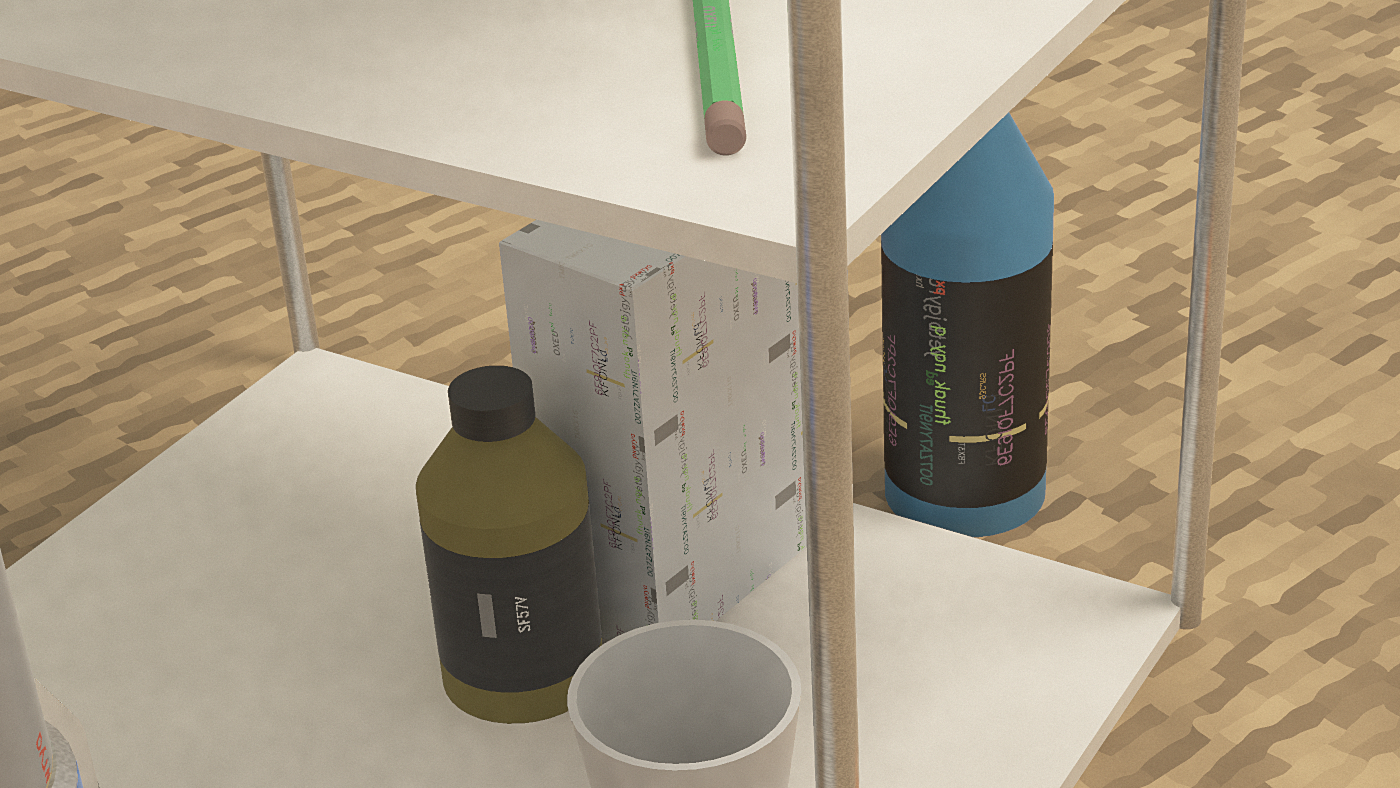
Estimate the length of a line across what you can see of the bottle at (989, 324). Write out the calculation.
True span ≈ 6.7 cm
Endpoints: (882, 322), (1050, 326)
Span in the image = √((1050 − 882)² + (326 − 322)²) = 168 px
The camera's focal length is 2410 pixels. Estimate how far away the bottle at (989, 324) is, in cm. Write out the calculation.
Depth = focal length × true span / span in the image = 2410 × 6.7 / 168 = 96.1 cm
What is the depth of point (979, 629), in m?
0.926
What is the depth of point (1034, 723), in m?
0.878
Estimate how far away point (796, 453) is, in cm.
94.7
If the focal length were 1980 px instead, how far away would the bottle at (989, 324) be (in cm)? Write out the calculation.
Depth = focal length × true span / span in the image = 1980 × 6.7 / 168 = 79.0 cm
